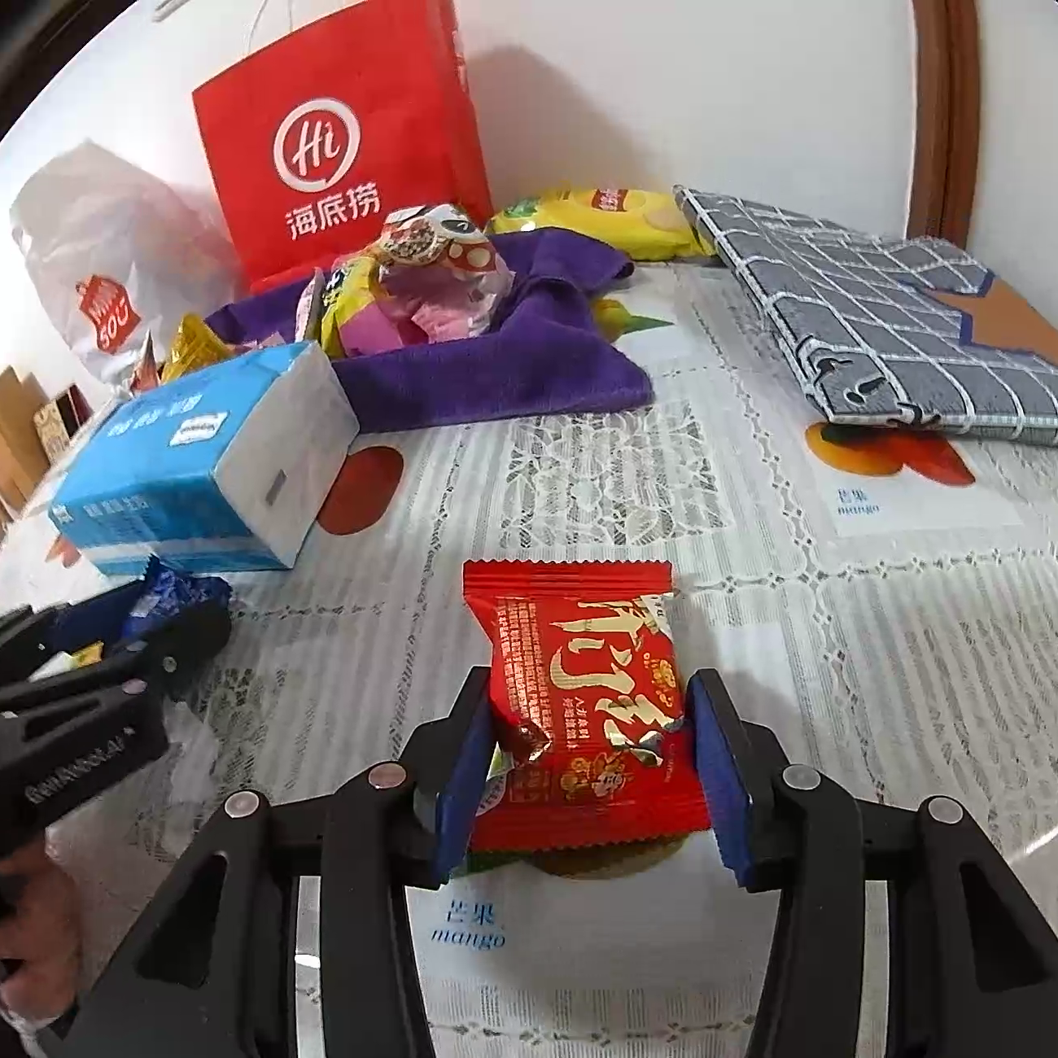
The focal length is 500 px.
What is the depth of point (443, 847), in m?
0.064
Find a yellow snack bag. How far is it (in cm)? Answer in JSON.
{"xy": [601, 216], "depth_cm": 33.4}
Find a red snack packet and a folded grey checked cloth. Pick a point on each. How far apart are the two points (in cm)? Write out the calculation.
Red snack packet: at (584, 701), depth ≈ 10.0 cm
Folded grey checked cloth: at (910, 326), depth ≈ 22.1 cm
Offset across the image ≈ 24.1 cm
Depth offset = 22.1 − 10.0 = 12.1 cm
Straight-line distance = √(offset across the image² + depth offset²) = √(24.1² + 12.1²) = 27.0 cm
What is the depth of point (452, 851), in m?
0.067
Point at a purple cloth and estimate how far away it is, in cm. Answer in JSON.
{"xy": [495, 367], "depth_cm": 19.6}
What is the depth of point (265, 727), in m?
0.124
